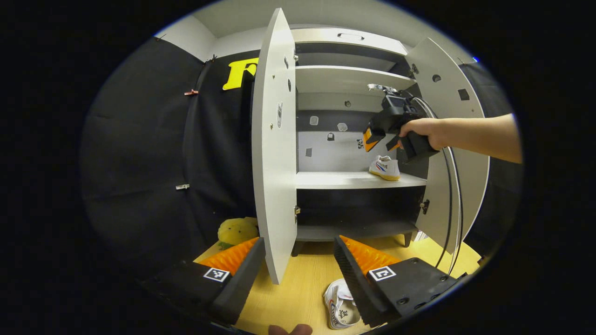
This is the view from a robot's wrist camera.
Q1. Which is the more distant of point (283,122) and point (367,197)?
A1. point (367,197)

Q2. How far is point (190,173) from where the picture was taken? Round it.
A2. about 78 cm

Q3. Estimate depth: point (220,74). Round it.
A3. about 77 cm

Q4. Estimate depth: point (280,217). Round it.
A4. about 26 cm

